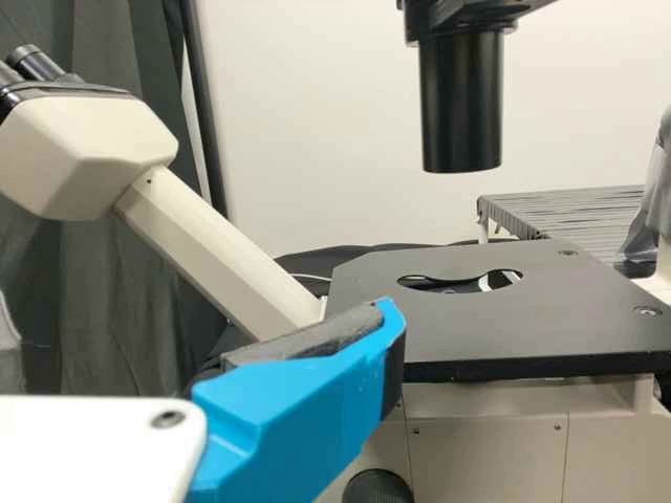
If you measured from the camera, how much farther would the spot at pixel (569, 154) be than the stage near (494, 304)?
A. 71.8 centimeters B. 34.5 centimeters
A. 71.8 centimeters
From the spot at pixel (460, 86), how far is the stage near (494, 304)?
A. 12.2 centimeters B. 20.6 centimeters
A. 12.2 centimeters
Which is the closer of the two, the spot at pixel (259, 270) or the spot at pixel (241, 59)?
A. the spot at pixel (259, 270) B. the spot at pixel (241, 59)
A. the spot at pixel (259, 270)
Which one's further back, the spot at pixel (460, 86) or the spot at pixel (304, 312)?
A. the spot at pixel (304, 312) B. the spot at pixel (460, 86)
A. the spot at pixel (304, 312)
